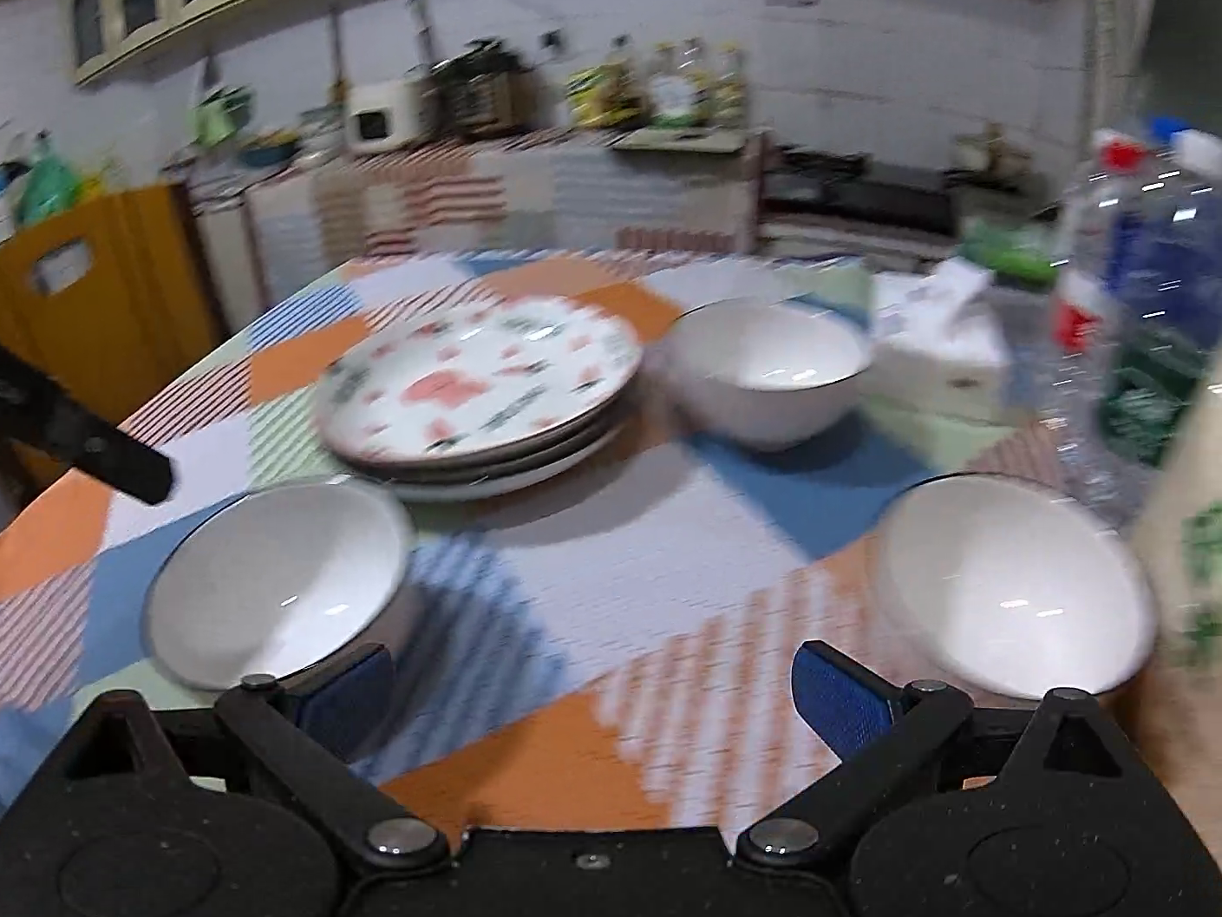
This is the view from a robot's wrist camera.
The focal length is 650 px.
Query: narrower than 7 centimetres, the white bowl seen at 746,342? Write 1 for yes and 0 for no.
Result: 0
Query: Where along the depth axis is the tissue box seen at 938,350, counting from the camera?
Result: about 37.6 centimetres
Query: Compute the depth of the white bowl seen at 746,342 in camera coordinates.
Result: about 40.6 centimetres
